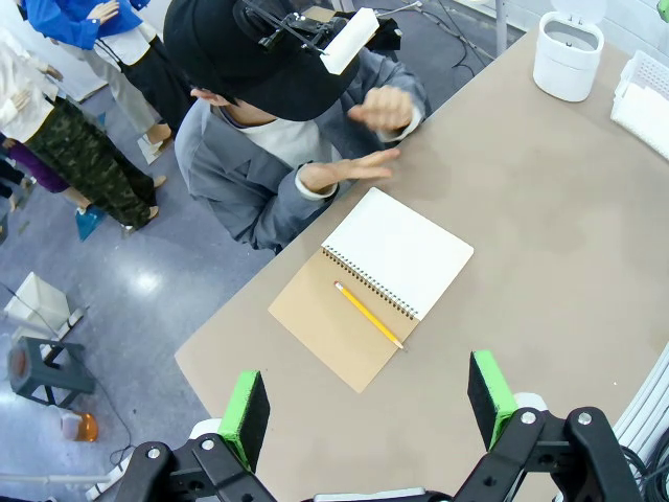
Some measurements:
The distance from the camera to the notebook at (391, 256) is 59.4 cm.
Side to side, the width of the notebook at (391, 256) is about 28.1 cm.
